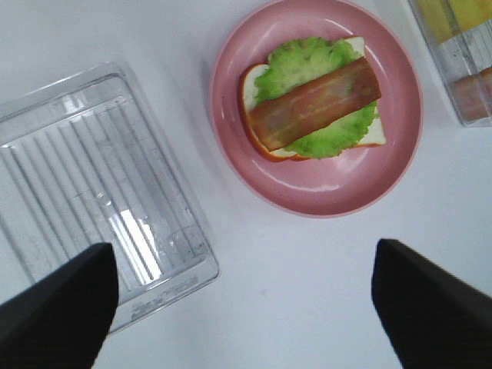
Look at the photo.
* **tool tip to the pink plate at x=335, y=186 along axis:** 24.4 centimetres
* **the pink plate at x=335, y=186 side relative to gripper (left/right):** right
